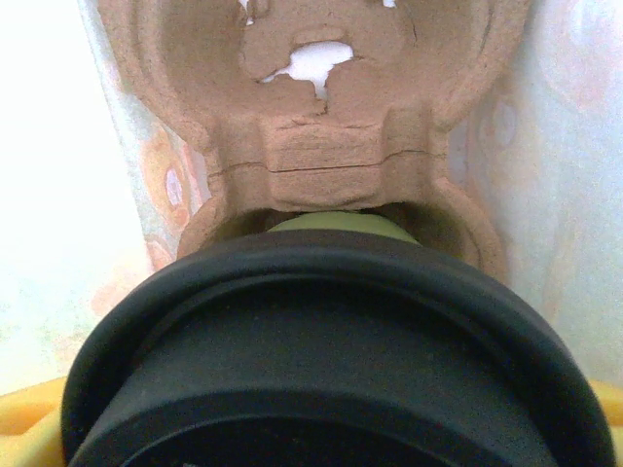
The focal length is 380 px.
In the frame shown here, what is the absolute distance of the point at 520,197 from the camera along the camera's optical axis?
0.148 metres

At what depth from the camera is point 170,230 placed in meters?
0.165

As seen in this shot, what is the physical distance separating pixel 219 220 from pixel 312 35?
0.072m

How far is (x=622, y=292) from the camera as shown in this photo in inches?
6.20

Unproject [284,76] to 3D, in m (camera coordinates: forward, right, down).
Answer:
(0.139, -0.008, -0.058)

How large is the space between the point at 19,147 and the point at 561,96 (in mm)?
211

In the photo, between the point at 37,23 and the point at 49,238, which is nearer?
the point at 37,23

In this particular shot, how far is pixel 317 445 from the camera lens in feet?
0.149

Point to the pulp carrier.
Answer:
(331, 146)

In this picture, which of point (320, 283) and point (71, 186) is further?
point (71, 186)

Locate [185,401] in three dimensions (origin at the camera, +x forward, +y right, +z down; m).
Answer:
(0.047, -0.015, 0.021)

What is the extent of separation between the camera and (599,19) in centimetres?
12.4

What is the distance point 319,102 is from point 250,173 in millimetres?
36

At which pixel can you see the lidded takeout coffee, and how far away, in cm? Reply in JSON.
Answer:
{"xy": [331, 370], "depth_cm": 4.7}

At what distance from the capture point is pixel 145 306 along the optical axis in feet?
0.205

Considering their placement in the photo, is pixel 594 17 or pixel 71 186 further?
pixel 71 186

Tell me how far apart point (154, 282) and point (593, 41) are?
6.07 inches

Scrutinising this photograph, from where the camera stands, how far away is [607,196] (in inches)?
5.65

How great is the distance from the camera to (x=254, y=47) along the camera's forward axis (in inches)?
5.37
